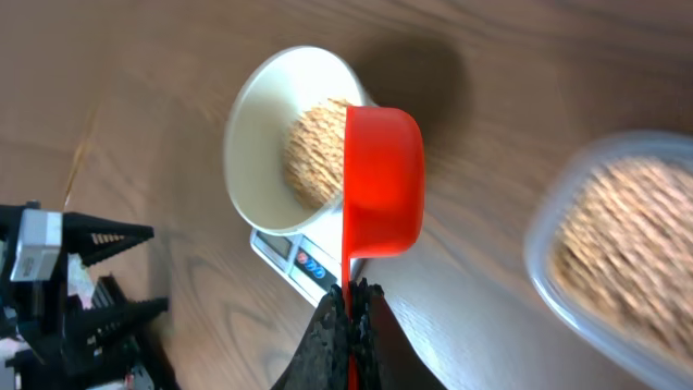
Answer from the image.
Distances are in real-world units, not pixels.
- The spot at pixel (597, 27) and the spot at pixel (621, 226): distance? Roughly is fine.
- Approximately 16 cm
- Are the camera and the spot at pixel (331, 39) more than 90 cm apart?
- No
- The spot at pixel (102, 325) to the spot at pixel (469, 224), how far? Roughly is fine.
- Approximately 32 cm
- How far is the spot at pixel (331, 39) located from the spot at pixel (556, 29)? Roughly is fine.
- Approximately 25 cm
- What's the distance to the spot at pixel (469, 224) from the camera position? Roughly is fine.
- Approximately 31 cm
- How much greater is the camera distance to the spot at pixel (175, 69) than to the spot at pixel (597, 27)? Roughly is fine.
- Approximately 38 cm
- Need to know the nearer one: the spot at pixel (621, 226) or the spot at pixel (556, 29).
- The spot at pixel (621, 226)
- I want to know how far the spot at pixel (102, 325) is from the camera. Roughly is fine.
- Approximately 29 cm
